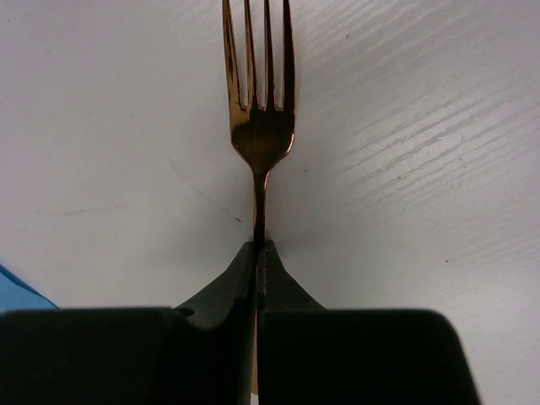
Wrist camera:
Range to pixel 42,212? ~6.0 in
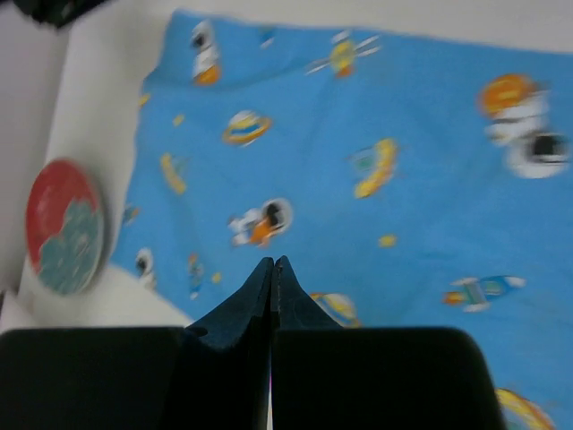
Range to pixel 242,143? ~15.3 in
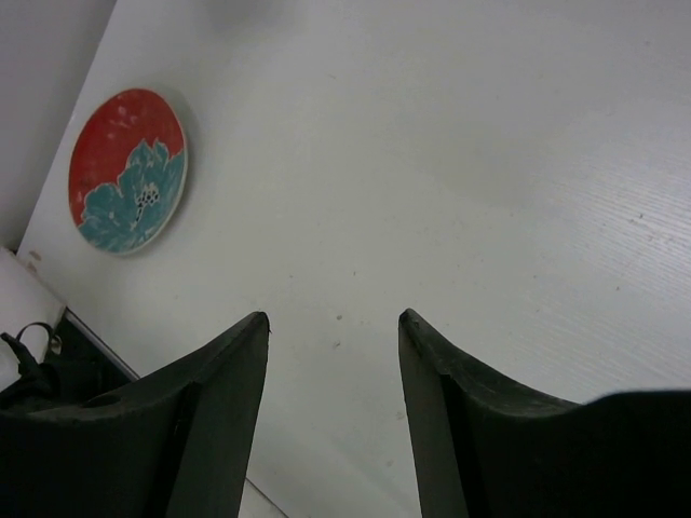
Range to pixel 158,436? ~2.5 in
